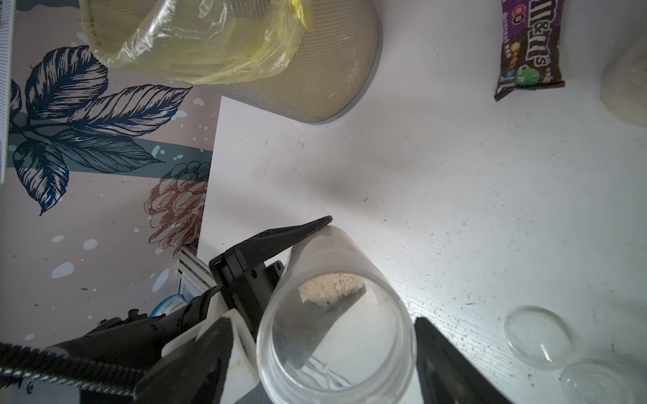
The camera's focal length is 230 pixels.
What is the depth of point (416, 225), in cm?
32.7
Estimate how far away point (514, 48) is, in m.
0.256
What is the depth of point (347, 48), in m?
0.296
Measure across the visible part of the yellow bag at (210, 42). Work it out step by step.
Physical size ≈ 20.3 cm
Edge pixels: (88, 42), (300, 42)
Apparent size = 300 - 88 = 212 px
